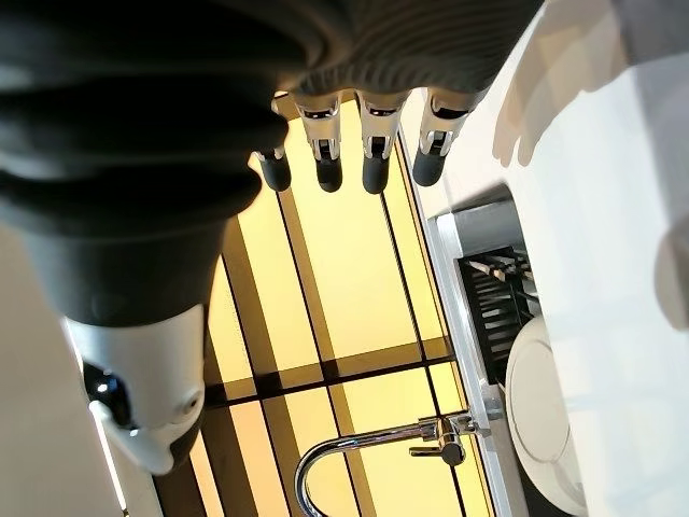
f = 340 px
Q1. What's the z-distance of the spot at pixel (163, 63) from the camera?
A1. 1.8 inches

Q2. Estimate the distance from the camera to the spot at pixel (524, 114).
A2. 6.5 inches

Q3. Of the spot at pixel (367, 68) and the spot at pixel (132, 232), which lies nearer to the camera?
A3. the spot at pixel (132, 232)

Q4. Distance between the spot at pixel (393, 29) and the spot at pixel (368, 166) please
A4. 3.9 inches

Q5. So how far away from us is the spot at pixel (368, 166) in this picture?
A5. 6.4 inches

Q6. In this picture, how far from the camera is the spot at pixel (393, 29)?
A6. 2.5 inches

